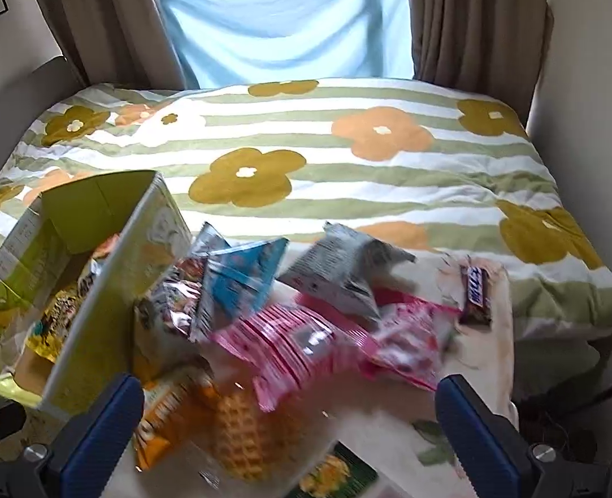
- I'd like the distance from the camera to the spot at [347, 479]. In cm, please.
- It's about 25.2 centimetres away.
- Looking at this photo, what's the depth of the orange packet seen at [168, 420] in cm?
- About 25.0 centimetres.
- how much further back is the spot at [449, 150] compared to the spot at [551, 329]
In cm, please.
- That's about 38.6 centimetres.
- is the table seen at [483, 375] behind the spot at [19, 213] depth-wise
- no
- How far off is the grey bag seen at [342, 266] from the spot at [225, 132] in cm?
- Somewhere around 84.1 centimetres.
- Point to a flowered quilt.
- [342, 159]
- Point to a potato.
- I can't find the potato in this picture.
